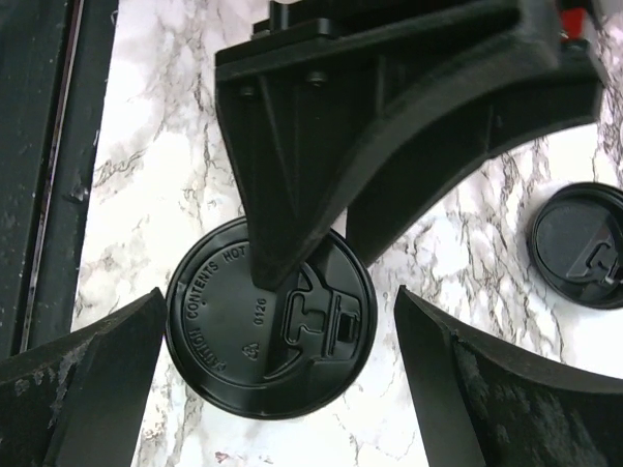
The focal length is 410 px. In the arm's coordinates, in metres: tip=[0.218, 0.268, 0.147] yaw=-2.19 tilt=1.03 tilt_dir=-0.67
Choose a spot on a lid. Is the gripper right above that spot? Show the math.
Lid: at (575, 237)
Spot straight below the gripper: (276, 305)
Offset right in the image ~ 0.228 m
Offset up in the image ~ 0.051 m
Image right, in the arm's axes = (cos(yaw), sin(yaw)) = (cos(-2.19), sin(-2.19)) = (-0.580, -0.814)
Image up, in the arm's axes = (-sin(yaw), cos(yaw)) = (0.814, -0.580)
Move = offset right * image right + offset up * image up = 0.228 * (-0.580, -0.814) + 0.051 * (0.814, -0.580) = (-0.091, -0.215) m
Goal = tip + move = (0.218, 0.268) + (-0.091, -0.215) = (0.127, 0.053) m
Distance to move = sqrt((-0.091)**2 + (-0.215)**2) = 0.233 m
Lined up (within 0.02 m)? 0.233 >= 0.02, so no
